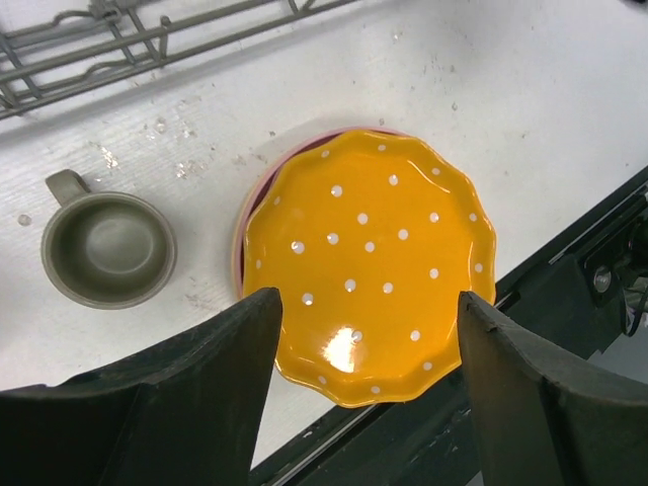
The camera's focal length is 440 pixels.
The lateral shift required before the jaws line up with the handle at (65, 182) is 17.2 cm to the left.
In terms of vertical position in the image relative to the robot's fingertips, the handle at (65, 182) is further up.
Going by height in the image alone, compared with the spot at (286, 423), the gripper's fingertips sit higher.
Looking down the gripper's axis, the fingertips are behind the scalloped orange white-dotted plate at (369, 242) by 12.7 cm.
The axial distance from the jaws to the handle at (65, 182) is 9.7 cm.
